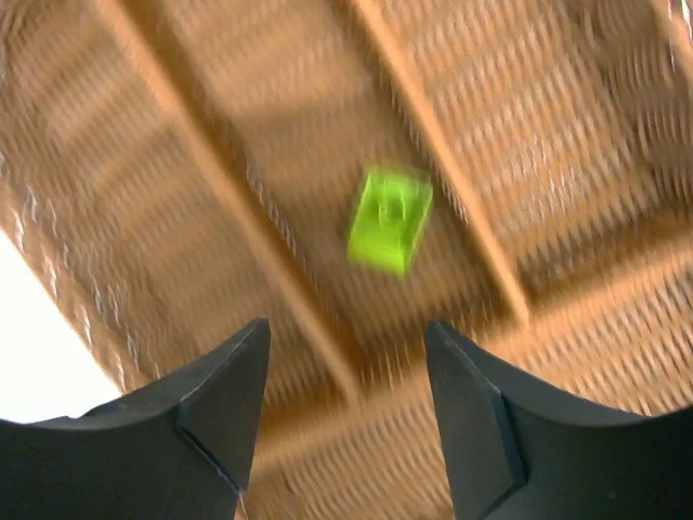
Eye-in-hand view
> How far does the spot at pixel (325, 118) lie from the point of view of this shot in cm? A rough figure will do.
22 cm.
> Along the viewing direction, how far away is the spot at pixel (545, 230) in cm? A rough figure will do.
22 cm.
> What depth would a depth sensor at the camera report for the spot at pixel (180, 83) in cm? A rough figure will do.
19 cm.
> How far does the camera sit from the spot at pixel (389, 249) in cm? A rough figure will do.
21 cm.
> Let me know the depth of the spot at pixel (166, 441). In cm, please. A rough figure will do.
7 cm.
> Judging from the image, how far is the spot at pixel (545, 230) from the spot at pixel (166, 441) in cm? A rough figure will do.
21 cm.
